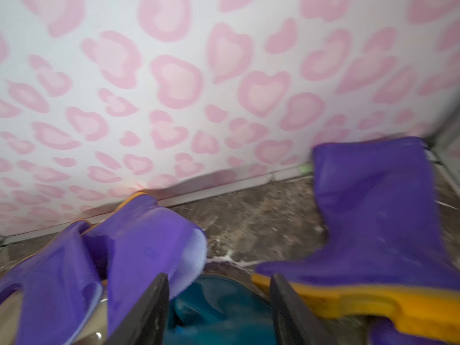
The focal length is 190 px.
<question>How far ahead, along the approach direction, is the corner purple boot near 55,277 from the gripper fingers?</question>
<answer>17.7 centimeters</answer>
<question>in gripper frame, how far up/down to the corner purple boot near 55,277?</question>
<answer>23.6 centimeters down</answer>
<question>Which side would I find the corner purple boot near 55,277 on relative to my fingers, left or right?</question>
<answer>Left</answer>
